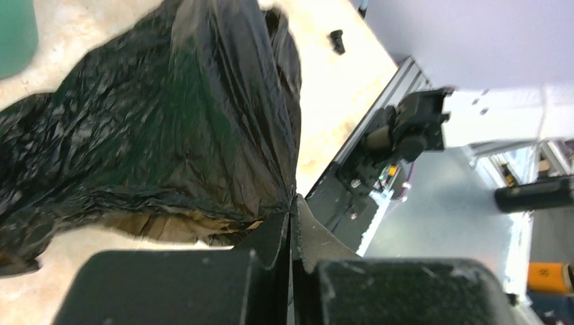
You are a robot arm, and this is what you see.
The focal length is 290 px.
Seen from the camera, which is farther off, point [323, 134] or point [26, 202]?
Point [323, 134]

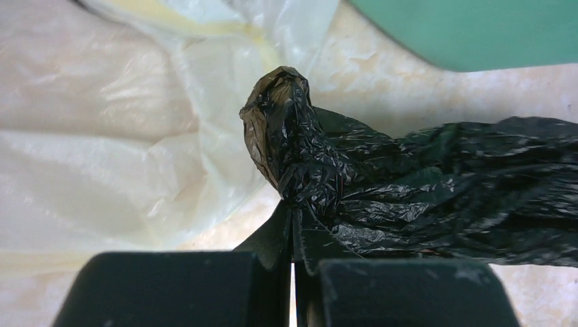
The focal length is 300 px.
Seen from the camera, which is farther off, point [307, 23] or point [268, 209]?
Point [268, 209]

